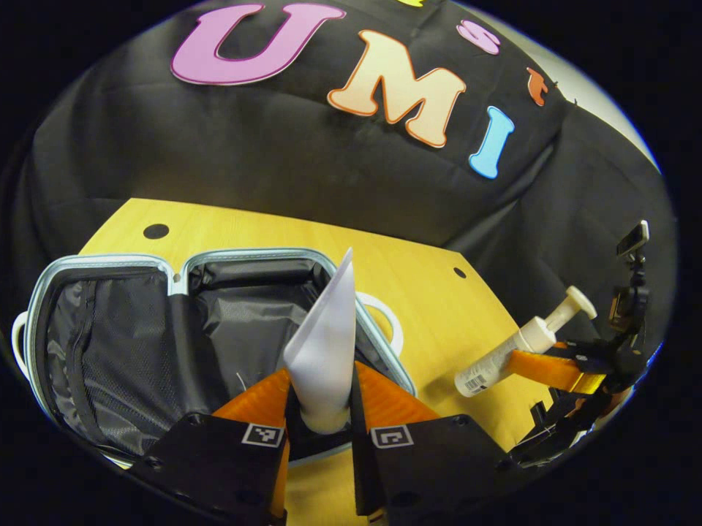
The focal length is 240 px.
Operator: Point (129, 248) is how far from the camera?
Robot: It's about 29.3 cm away.
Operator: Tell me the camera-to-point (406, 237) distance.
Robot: The depth is 75.4 cm.
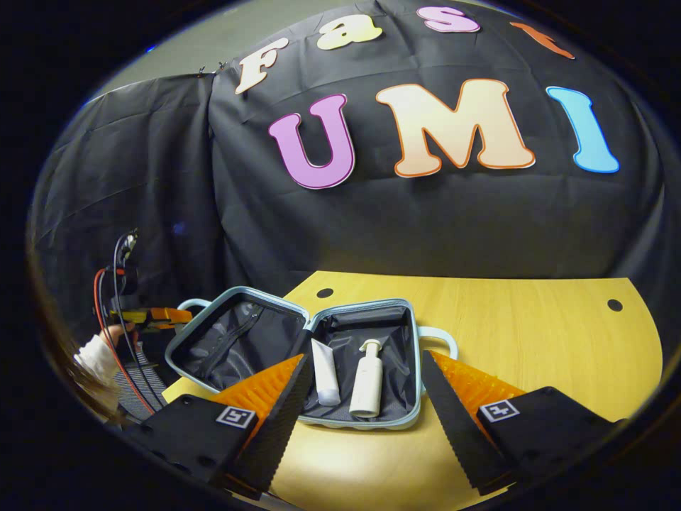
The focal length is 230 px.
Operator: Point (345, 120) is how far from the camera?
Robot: It's about 54.9 cm away.
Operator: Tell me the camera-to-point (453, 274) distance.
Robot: The depth is 63.1 cm.
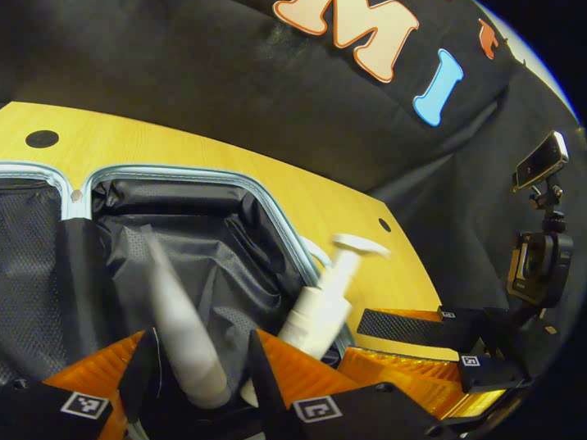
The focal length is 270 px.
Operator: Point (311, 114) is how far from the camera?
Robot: It's about 55.2 cm away.
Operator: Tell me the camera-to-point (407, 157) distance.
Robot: The depth is 78.6 cm.
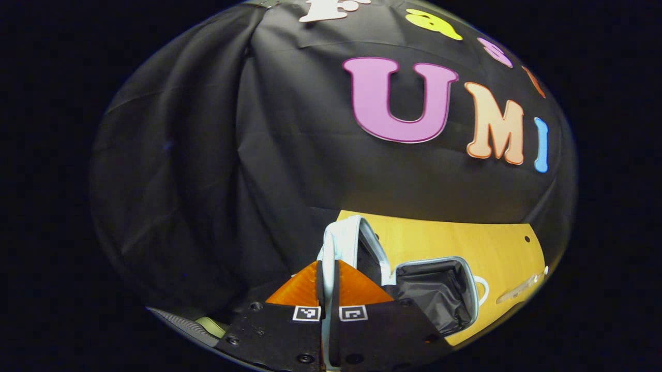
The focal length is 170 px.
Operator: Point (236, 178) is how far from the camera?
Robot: It's about 57.5 cm away.
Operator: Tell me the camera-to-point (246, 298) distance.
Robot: The depth is 61.5 cm.
